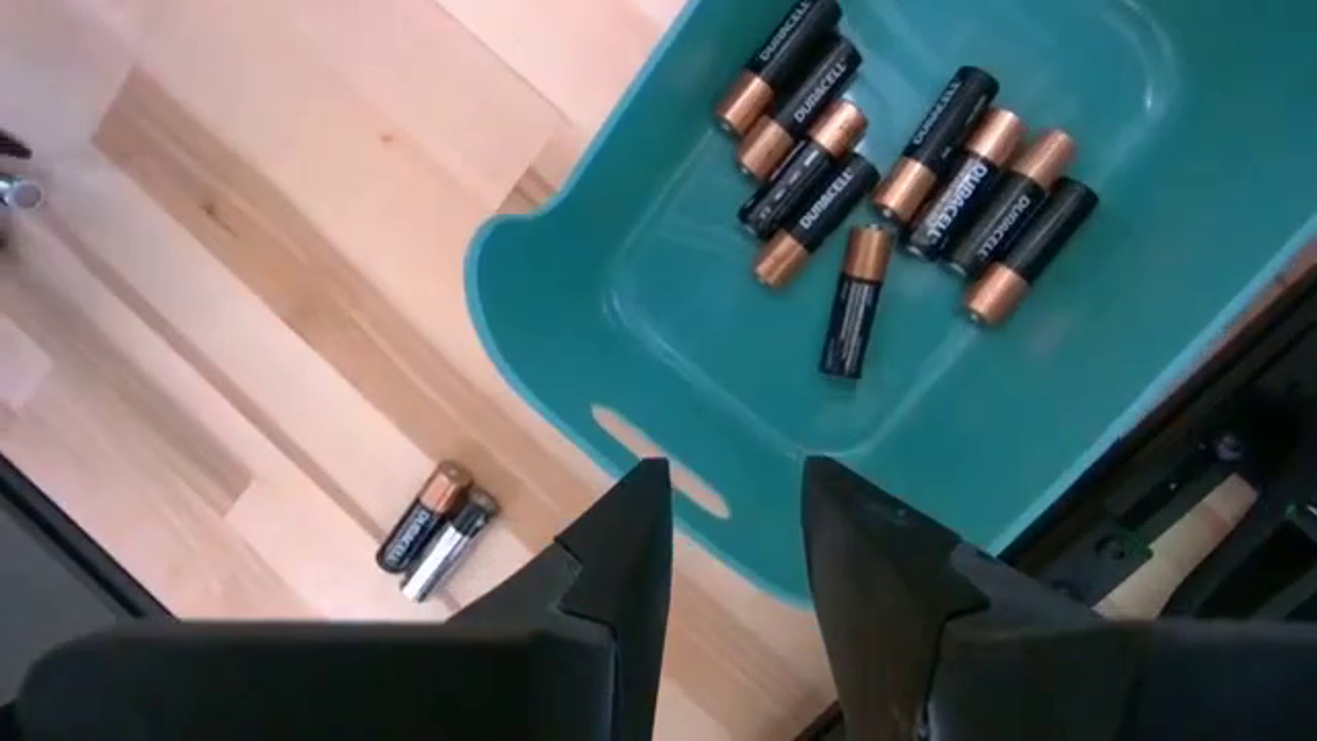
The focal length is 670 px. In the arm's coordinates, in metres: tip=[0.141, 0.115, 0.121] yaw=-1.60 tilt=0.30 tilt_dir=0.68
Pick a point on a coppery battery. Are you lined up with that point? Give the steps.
Coppery battery: at (820, 151)
Where the gripper would land: (769, 382)
Offset right in the image ~ 0.015 m
Offset up in the image ~ 0.075 m
Image right, in the arm's axes = (cos(yaw), sin(yaw)) = (cos(-1.60), sin(-1.60)) = (-0.029, -1.000)
Image up, in the arm's axes = (-sin(yaw), cos(yaw)) = (1.000, -0.029)
Move = offset right * image right + offset up * image up = 0.015 * (-0.029, -1.000) + 0.075 * (1.000, -0.029) = (0.075, -0.017) m
New position = tip + move = (0.141, 0.115) + (0.075, -0.017) = (0.216, 0.098) m
Length of the move = sqrt(0.075**2 + (-0.017)**2) = 0.077 m
Lined up (within 0.02 m)? 0.077 >= 0.02, so no
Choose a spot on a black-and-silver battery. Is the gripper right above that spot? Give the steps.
Black-and-silver battery: at (437, 565)
Where the gripper would land: (769, 382)
Offset right in the image ~ -0.123 m
Offset up in the image ~ -0.073 m
Image right, in the arm's axes = (cos(yaw), sin(yaw)) = (cos(-1.60), sin(-1.60)) = (-0.029, -1.000)
Image up, in the arm's axes = (-sin(yaw), cos(yaw)) = (1.000, -0.029)
Move = offset right * image right + offset up * image up = -0.123 * (-0.029, -1.000) + (-0.073) * (1.000, -0.029) = (-0.069, 0.125) m
New position = tip + move = (0.141, 0.115) + (-0.069, 0.125) = (0.072, 0.240) m
Length of the move = sqrt((-0.069)**2 + 0.125**2) = 0.143 m
Lined up (within 0.02 m)? 0.143 >= 0.02, so no
